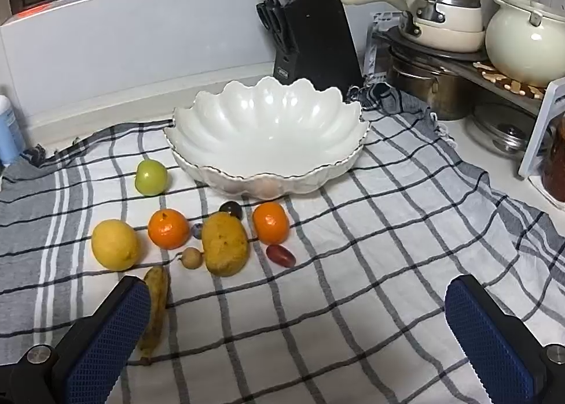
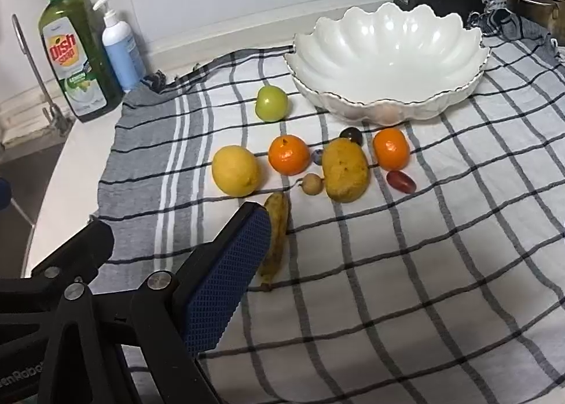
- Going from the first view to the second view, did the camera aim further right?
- no
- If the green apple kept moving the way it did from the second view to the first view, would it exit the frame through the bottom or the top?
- the bottom
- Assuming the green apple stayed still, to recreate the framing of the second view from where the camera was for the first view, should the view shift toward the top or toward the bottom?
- toward the bottom
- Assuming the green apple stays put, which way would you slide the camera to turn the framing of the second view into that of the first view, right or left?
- right
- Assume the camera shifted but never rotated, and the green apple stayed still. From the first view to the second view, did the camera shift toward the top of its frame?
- no
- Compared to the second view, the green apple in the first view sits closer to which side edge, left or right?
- left
